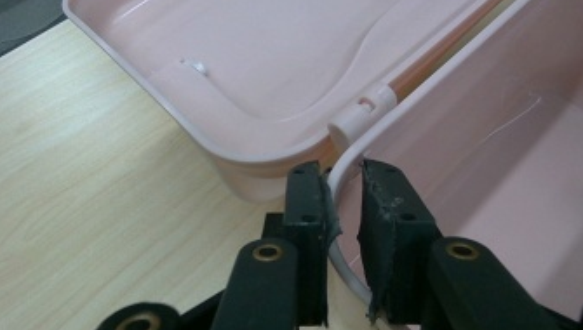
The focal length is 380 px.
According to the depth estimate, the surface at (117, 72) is 303 mm from the camera.
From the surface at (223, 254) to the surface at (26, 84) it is 222 mm.
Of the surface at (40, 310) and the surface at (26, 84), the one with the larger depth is the surface at (26, 84).
